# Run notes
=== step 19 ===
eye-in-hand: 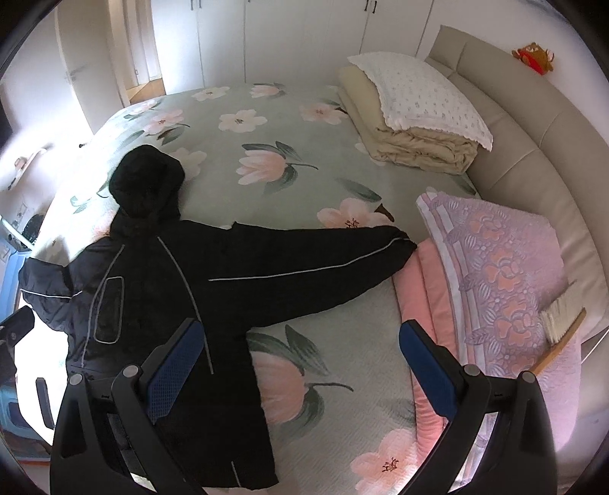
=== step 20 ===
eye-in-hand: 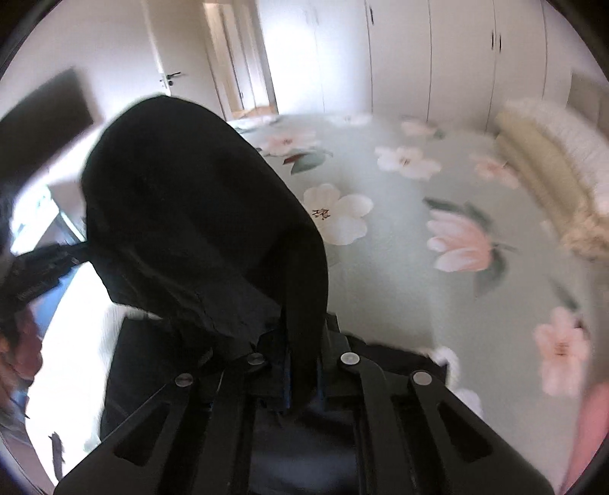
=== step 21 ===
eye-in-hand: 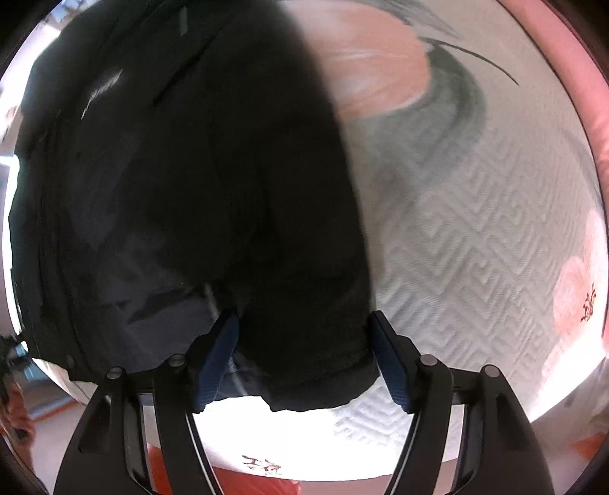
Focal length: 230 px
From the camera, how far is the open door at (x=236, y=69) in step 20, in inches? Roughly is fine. 95 inches
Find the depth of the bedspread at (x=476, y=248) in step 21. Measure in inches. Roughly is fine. 4 inches
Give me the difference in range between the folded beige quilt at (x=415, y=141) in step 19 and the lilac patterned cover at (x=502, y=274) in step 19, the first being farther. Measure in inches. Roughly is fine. 15 inches
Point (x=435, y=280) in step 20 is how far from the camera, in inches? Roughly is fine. 13 inches
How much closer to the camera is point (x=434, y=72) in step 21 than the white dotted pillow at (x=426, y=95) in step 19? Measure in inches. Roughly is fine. 17 inches
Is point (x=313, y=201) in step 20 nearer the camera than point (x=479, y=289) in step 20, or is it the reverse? Point (x=479, y=289) in step 20
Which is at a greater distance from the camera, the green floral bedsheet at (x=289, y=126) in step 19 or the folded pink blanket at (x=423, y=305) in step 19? The green floral bedsheet
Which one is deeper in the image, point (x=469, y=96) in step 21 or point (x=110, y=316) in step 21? Point (x=110, y=316) in step 21
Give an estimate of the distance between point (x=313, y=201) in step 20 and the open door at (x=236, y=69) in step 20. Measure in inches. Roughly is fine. 129 inches
